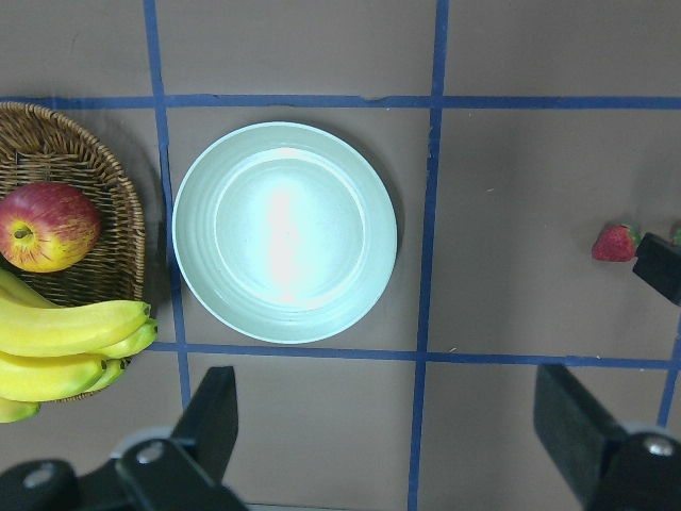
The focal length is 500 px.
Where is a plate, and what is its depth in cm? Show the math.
Pixel: (284, 228)
Endpoints: (172, 232), (396, 232)
Size in the image = 396 − 172 = 224 px
Physical size ≈ 19.7 cm
Depth = focal length × physical size ÷ size in the image = 500 × 19.7 ÷ 224 = 44.0 cm
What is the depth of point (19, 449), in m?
0.55
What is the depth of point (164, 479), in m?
0.09
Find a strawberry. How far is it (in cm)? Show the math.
Pixel: (618, 240)
Endpoints: (616, 225), (616, 261)
Size in the image = 261 − 225 = 36 px
Physical size ≈ 3.1 cm
Depth = focal length × physical size ÷ size in the image = 500 × 3.1 ÷ 36 = 43.1 cm
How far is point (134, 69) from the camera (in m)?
0.43
